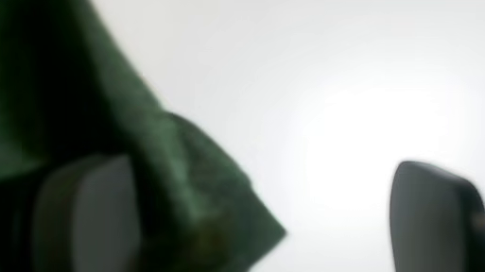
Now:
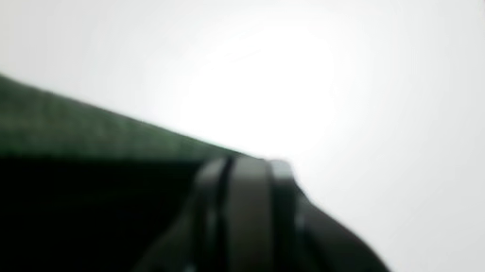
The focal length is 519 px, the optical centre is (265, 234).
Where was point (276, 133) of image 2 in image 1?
hidden
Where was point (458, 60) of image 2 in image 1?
out of view
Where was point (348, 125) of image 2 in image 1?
out of view
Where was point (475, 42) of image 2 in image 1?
out of view
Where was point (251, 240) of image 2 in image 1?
moved
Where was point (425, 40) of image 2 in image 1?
out of view
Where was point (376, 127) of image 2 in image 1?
out of view
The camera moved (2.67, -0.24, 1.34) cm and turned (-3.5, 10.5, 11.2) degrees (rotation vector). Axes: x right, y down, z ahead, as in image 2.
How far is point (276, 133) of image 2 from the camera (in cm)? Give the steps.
In image 1: hidden, so can't triangulate
Depth ≈ 18.6 cm
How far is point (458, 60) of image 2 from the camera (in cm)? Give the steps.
In image 1: out of view, so can't triangulate
Depth ≈ 28.0 cm
